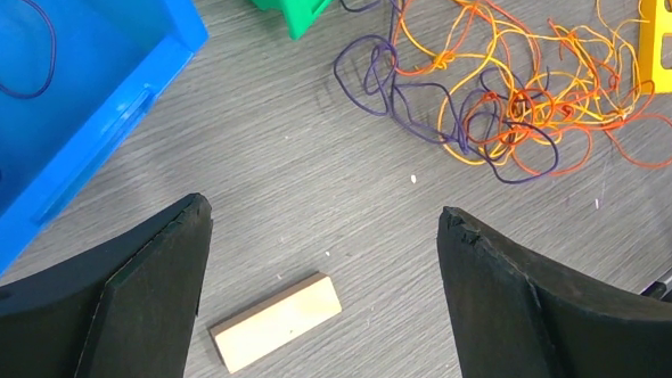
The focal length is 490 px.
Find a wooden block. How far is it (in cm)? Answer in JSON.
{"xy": [303, 305], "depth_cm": 29.2}
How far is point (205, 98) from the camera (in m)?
0.289
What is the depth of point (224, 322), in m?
0.281
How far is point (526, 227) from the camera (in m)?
0.385
